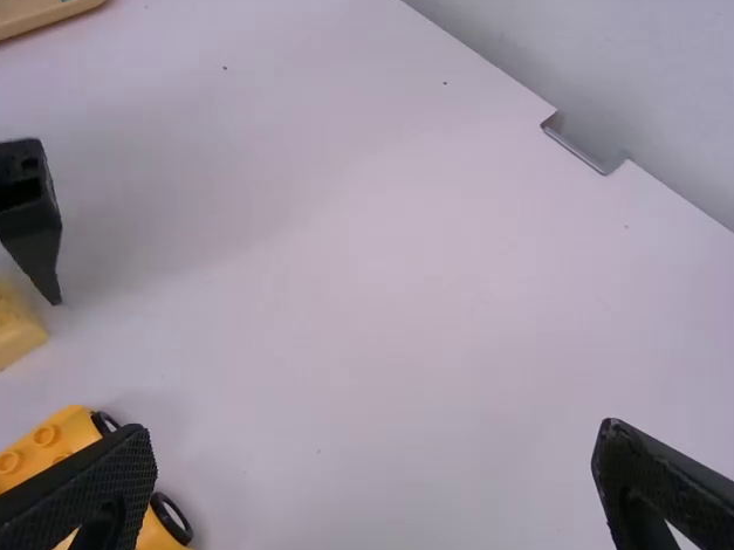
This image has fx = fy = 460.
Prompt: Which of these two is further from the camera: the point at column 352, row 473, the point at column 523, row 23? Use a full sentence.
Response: Of the point at column 352, row 473 and the point at column 523, row 23, the one with the larger depth is the point at column 523, row 23.

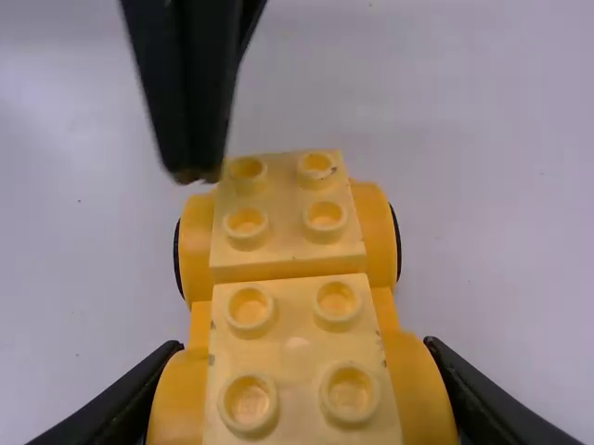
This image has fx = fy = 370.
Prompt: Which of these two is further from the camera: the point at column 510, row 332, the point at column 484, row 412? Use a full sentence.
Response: Of the point at column 510, row 332 and the point at column 484, row 412, the one with the larger depth is the point at column 510, row 332.

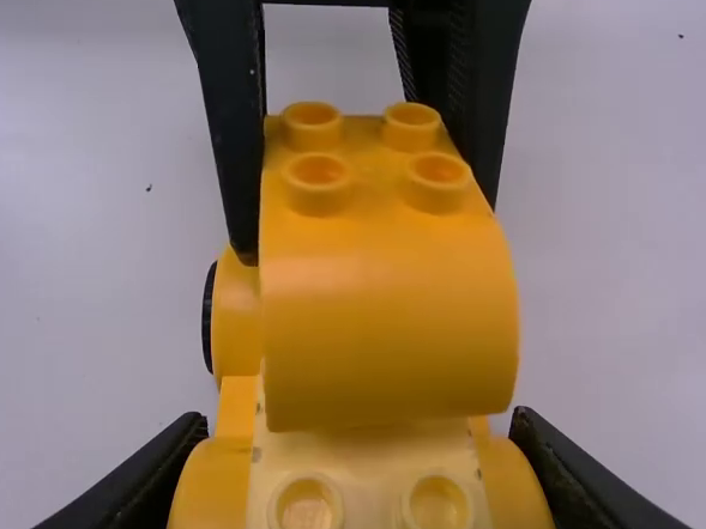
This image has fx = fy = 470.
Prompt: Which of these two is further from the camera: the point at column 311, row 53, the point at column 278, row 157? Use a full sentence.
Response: Of the point at column 311, row 53 and the point at column 278, row 157, the one with the larger depth is the point at column 311, row 53.

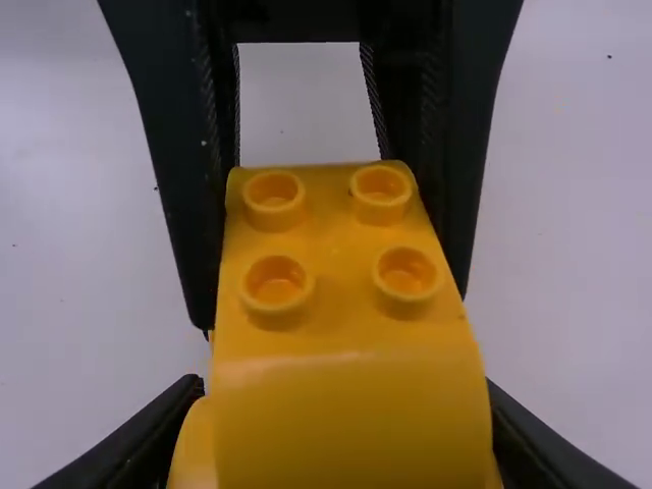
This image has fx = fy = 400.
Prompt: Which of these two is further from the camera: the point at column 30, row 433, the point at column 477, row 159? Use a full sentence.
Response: Of the point at column 30, row 433 and the point at column 477, row 159, the one with the larger depth is the point at column 30, row 433.

